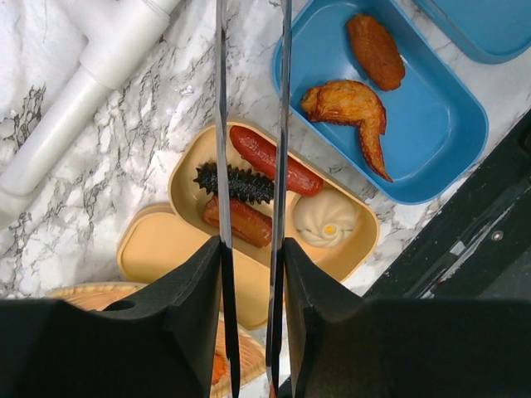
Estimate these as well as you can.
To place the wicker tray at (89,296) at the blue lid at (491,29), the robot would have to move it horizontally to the right in the image.
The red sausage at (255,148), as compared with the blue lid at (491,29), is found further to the left in the image.
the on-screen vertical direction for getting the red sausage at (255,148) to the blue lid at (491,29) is up
